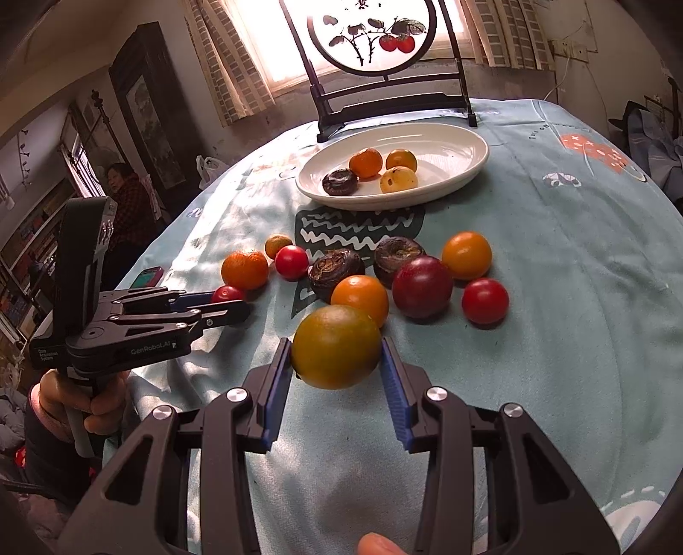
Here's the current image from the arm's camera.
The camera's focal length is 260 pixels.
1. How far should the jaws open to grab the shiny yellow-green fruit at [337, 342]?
To fit around the shiny yellow-green fruit at [337, 342], the fingers should spread 3.8 cm.
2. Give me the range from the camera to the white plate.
In this image, the depth of the white plate is roughly 31.3 cm.
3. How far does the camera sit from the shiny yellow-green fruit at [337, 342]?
The z-distance from the camera to the shiny yellow-green fruit at [337, 342] is 10.1 cm.
